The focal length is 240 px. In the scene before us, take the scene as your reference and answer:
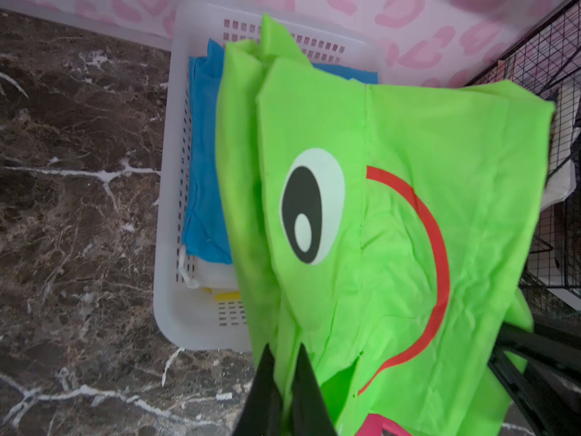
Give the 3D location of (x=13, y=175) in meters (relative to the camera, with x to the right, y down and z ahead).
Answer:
(-0.309, -0.044, 0.265)

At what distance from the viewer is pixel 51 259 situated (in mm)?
258

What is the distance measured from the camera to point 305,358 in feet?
0.26

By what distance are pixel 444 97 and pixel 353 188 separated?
0.210 feet

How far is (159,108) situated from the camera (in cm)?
33.3

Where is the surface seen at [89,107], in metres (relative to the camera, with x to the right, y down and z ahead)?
(-0.257, -0.133, 0.307)

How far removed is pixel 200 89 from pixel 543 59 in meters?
0.52

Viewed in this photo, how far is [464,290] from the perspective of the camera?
5.54 inches

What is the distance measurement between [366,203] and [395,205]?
0.060ft

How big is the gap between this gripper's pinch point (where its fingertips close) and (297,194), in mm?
60

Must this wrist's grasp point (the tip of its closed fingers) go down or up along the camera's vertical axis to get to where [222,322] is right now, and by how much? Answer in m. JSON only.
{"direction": "down", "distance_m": 0.033}

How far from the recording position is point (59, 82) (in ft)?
0.99

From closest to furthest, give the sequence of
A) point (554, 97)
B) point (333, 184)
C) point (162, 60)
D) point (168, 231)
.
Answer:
point (333, 184)
point (168, 231)
point (162, 60)
point (554, 97)

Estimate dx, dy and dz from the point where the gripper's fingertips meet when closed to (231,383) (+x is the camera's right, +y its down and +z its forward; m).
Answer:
(-0.067, 0.129, 0.186)

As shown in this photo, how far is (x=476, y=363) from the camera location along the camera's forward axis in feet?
0.44

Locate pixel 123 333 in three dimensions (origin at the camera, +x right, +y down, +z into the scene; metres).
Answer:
(-0.182, 0.118, 0.263)

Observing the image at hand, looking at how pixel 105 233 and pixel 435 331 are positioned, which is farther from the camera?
pixel 105 233

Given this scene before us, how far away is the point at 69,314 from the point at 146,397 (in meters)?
0.12

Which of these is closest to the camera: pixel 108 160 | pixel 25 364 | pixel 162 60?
pixel 25 364

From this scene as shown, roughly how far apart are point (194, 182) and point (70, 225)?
6.64 inches

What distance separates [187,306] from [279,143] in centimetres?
17.4

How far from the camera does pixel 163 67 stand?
35.0 cm

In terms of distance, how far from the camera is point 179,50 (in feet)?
0.83

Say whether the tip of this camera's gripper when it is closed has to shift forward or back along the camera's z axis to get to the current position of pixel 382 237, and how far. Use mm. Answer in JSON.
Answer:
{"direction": "forward", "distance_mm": 52}

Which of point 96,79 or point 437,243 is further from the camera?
point 96,79

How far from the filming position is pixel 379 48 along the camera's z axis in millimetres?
374

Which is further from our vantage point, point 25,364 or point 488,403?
point 25,364
